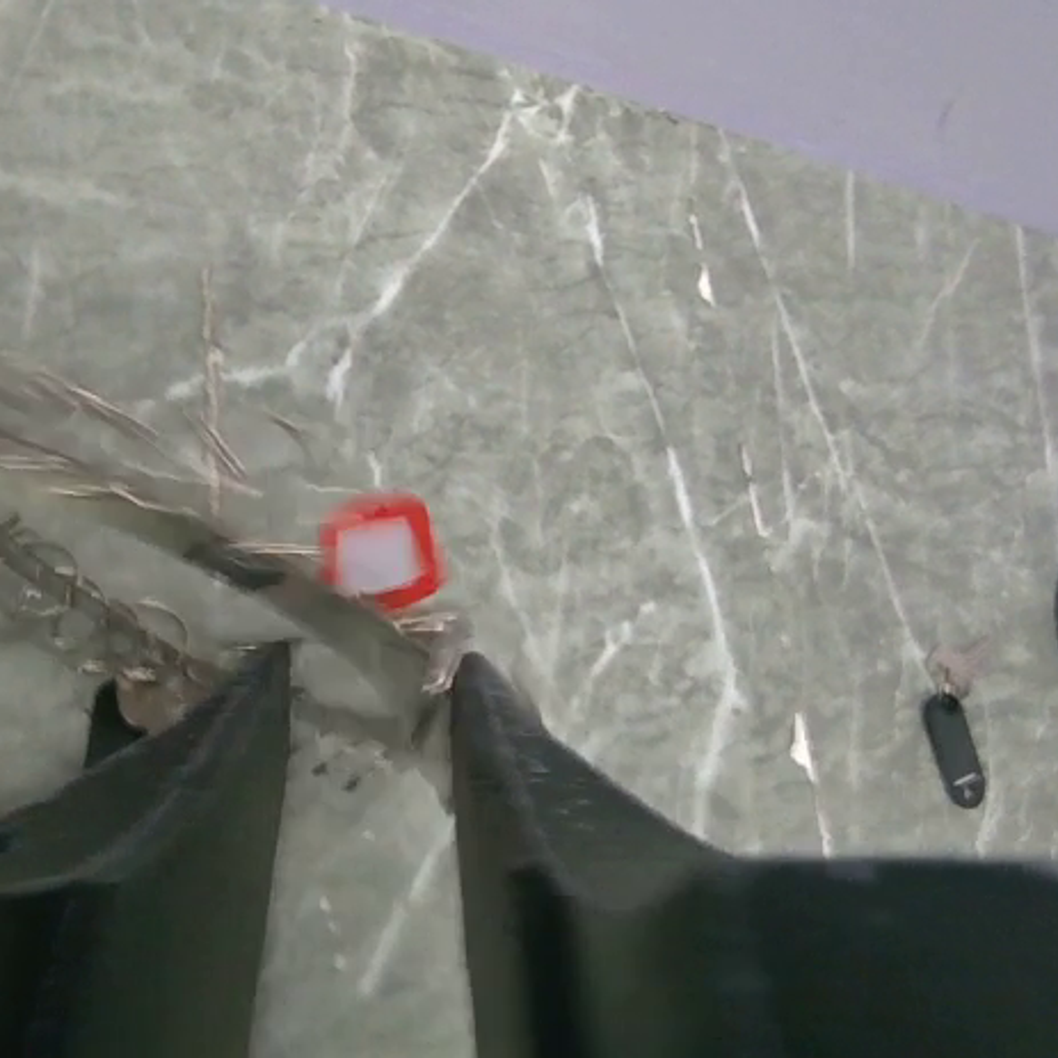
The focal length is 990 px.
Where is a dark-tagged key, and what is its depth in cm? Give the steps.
Pixel: (947, 718)
Endpoints: (937, 693), (971, 807)
Size in the image = √((971 − 937)² + (807 − 693)²) = 119 px
Physical size ≈ 4.9 cm
Distance from the camera = focal length × physical size ÷ size in the image = 990 × 4.9 ÷ 119 = 40.8 cm
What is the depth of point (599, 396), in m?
0.38
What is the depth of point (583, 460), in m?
0.36
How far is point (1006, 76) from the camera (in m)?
0.45
